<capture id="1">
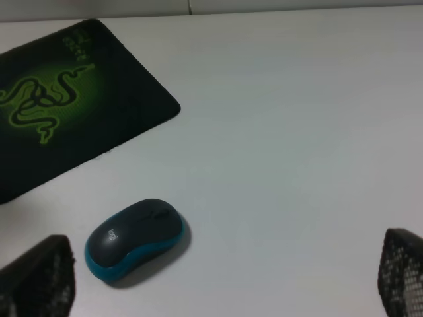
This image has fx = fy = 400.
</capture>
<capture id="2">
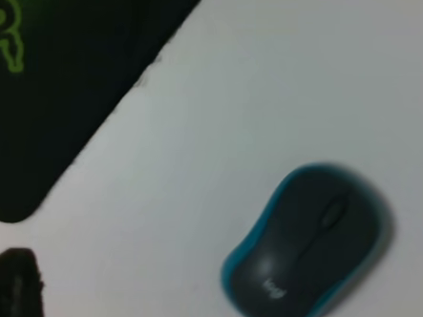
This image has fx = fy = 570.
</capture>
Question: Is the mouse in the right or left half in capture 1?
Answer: left

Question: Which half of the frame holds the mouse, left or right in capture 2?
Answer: right

